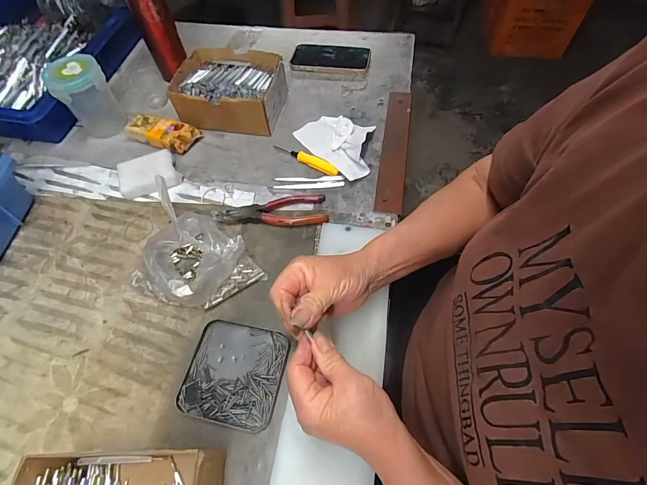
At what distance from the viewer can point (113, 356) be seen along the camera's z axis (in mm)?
395

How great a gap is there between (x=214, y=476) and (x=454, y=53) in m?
1.682

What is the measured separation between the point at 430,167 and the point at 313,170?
0.872m

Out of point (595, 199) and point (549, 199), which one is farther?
point (549, 199)

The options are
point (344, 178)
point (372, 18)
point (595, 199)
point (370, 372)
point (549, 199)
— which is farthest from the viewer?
point (372, 18)

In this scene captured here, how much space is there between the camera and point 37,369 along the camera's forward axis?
1.279 ft

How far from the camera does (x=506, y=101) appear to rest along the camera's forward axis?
4.470 feet

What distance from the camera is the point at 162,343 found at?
0.399m

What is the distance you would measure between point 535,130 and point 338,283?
0.690 ft

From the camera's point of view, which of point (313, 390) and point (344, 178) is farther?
point (344, 178)

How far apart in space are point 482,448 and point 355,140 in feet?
1.321

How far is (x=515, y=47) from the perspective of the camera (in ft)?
4.635

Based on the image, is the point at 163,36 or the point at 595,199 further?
the point at 163,36

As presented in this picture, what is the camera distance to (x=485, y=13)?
147.7 cm

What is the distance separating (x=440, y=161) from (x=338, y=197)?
91.6cm

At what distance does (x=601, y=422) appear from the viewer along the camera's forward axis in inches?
7.03

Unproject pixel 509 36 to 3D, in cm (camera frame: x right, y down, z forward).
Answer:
(74.8, -82.8, 140.2)

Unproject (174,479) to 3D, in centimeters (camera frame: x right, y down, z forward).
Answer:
(-13.8, 22.0, 32.4)

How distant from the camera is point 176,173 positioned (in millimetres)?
523

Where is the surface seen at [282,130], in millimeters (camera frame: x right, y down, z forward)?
(-66, -181, 568)

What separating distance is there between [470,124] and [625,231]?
130.7 centimetres

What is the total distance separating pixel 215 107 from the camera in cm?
53.1

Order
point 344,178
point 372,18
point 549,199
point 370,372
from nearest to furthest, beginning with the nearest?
1. point 549,199
2. point 370,372
3. point 344,178
4. point 372,18
